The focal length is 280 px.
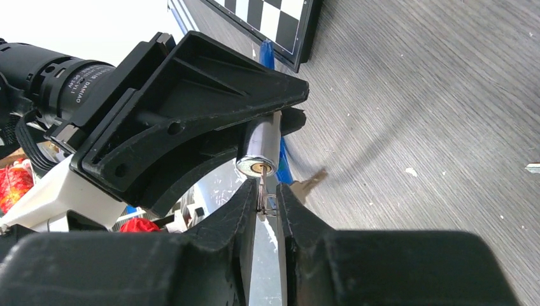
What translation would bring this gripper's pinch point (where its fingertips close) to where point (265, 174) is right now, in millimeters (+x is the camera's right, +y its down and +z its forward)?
(0, -5, 6)

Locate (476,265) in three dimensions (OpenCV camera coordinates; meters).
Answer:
(0.024, 0.013, 0.032)

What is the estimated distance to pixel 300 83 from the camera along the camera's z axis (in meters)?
0.166

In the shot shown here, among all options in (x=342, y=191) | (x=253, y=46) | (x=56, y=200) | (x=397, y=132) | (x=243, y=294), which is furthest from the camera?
(x=253, y=46)

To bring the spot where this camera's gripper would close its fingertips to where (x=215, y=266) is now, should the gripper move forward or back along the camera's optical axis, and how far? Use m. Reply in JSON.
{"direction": "back", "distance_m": 0.101}

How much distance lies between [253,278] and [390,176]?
48.8 cm

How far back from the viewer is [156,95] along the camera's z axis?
0.152 meters

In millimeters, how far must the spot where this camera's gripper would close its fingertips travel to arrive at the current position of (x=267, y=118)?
42

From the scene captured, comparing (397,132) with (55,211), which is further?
(397,132)

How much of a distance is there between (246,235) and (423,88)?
192 mm

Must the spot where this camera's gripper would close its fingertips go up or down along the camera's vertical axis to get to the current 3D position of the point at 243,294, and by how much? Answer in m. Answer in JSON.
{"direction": "down", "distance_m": 0.027}

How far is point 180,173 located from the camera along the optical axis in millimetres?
178

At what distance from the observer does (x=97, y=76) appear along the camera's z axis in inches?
6.44

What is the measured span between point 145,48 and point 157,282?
0.163m

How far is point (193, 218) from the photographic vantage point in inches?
35.77

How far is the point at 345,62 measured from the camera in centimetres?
27.1

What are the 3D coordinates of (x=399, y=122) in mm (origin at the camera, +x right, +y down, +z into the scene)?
(110, -28, 237)

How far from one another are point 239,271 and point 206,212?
0.839m

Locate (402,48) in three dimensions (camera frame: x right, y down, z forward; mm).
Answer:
(105, -84, 218)

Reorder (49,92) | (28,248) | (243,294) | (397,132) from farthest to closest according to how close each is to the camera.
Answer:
(397,132), (49,92), (243,294), (28,248)

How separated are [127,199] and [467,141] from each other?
23.1 cm

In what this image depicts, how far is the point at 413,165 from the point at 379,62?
3.69 inches

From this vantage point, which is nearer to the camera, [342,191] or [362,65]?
[362,65]

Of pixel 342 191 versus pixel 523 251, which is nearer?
pixel 523 251

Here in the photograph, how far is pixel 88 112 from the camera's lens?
137mm

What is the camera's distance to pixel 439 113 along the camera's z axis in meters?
0.207

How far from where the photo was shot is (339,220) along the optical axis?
0.336 metres
